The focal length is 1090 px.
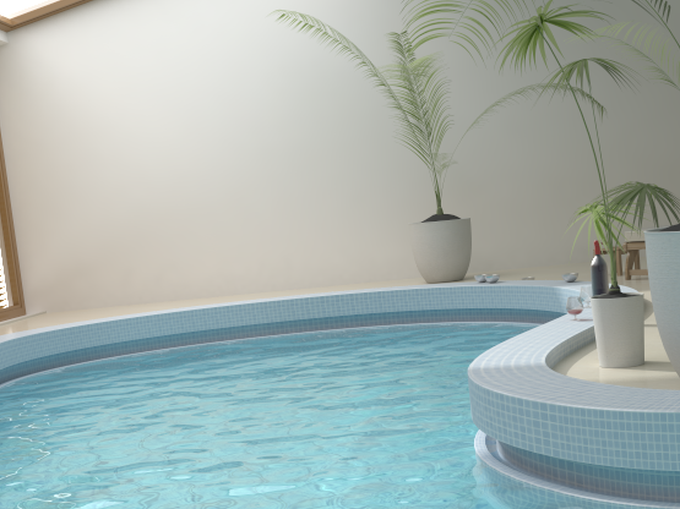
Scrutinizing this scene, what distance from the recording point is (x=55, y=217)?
12779 mm

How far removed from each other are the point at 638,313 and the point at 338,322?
5.57m

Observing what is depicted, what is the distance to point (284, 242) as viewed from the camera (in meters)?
12.6

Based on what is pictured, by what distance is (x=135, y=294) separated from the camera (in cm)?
1275

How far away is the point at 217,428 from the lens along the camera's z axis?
5846 millimetres

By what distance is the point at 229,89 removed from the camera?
12556mm

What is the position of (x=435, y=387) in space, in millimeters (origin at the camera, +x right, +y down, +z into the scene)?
(569, 792, 6426)

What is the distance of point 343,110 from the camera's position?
1246 centimetres

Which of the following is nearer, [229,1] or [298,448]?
[298,448]

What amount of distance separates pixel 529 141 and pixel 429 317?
10.7 feet

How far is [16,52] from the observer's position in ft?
41.8

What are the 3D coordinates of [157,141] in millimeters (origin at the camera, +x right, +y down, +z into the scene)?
(-2054, -1270, 12646)

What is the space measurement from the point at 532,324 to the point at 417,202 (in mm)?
3698

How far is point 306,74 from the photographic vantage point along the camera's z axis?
1247 centimetres

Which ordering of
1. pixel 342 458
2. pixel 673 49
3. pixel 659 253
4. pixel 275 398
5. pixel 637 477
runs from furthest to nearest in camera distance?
pixel 673 49 → pixel 275 398 → pixel 342 458 → pixel 659 253 → pixel 637 477

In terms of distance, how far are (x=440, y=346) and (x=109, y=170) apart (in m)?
5.84

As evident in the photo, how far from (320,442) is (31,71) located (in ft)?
28.7

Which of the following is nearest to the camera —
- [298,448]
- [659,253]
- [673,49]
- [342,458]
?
[659,253]

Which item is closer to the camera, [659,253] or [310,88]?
[659,253]

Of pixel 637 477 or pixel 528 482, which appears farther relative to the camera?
pixel 528 482

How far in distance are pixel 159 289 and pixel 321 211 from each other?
2.08 metres

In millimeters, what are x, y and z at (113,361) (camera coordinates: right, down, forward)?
(-1946, 930, 9500)

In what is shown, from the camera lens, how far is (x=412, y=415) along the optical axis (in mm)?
5632
